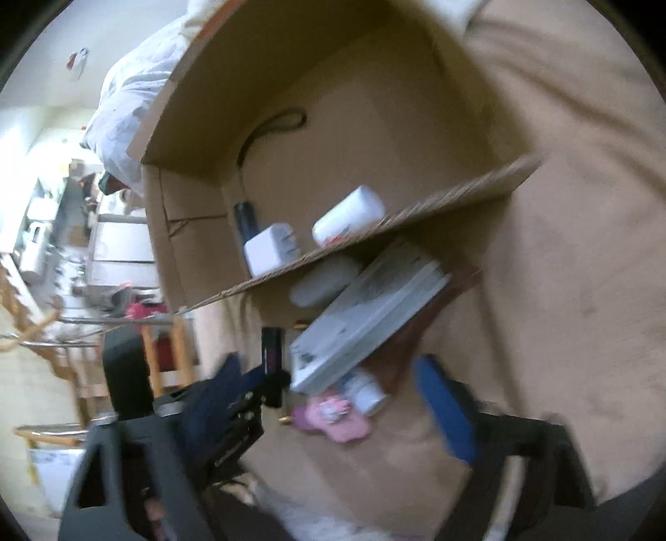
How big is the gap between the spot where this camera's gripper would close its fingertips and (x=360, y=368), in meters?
0.049

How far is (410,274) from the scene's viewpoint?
0.135 meters

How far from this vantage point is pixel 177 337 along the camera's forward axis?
1.348 metres

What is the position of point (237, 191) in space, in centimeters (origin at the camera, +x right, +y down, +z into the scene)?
(-10.7, -11.1, 26.2)

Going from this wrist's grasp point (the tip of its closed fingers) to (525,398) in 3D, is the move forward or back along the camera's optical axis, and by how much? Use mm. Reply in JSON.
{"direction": "back", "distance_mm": 24}

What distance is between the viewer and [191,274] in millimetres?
235

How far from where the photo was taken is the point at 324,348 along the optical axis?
162 mm

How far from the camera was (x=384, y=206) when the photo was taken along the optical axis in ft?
0.552

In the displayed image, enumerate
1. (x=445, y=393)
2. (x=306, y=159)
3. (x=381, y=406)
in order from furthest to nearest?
1. (x=306, y=159)
2. (x=381, y=406)
3. (x=445, y=393)

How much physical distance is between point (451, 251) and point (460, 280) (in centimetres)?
1.8

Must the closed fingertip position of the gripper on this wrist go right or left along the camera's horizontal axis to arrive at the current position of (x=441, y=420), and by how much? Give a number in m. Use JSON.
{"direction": "right", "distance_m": 0.042}

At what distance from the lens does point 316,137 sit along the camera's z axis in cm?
18.7

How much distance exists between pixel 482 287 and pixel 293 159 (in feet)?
0.603

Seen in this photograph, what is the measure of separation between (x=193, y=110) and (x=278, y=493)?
0.436 meters

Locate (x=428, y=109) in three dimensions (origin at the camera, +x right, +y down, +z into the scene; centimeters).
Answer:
(6.5, -12.0, 13.2)

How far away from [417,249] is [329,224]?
0.212 ft

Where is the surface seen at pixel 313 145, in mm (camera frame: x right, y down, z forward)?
(-15, -120, 191)

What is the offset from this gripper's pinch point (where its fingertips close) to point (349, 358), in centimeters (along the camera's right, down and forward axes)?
(0.9, 0.4, 1.7)

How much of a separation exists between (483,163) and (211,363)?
397mm

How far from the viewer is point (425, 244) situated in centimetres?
15.2

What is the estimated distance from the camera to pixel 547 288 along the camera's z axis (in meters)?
0.103

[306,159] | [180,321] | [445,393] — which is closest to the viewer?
[445,393]

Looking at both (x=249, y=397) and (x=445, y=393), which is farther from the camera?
(x=249, y=397)

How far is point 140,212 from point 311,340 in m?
3.034

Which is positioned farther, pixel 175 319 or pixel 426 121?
pixel 175 319

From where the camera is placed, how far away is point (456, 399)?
7.9 centimetres
